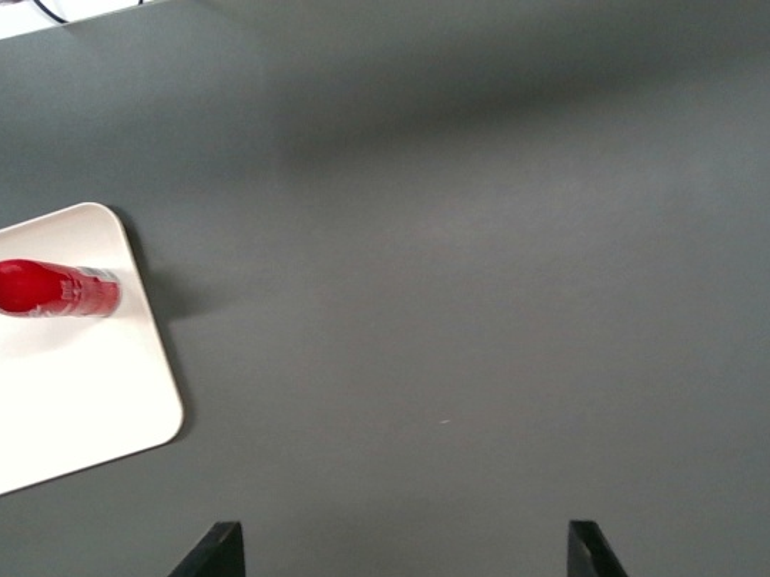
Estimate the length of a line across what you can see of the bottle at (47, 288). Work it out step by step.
True size: about 5.0 cm
Endpoints: (47, 262), (47, 316)
Size in the image = 316 - 262 = 54 px
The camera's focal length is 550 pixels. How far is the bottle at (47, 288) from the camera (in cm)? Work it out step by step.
Depth = focal length * true size / size in the image = 550 * 5.0 / 54 = 50.9 cm
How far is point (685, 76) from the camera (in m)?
0.569
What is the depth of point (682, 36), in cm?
56.7
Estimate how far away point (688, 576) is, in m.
0.595
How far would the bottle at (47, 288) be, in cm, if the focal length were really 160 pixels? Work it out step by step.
Depth = focal length * true size / size in the image = 160 * 5.0 / 54 = 14.8 cm
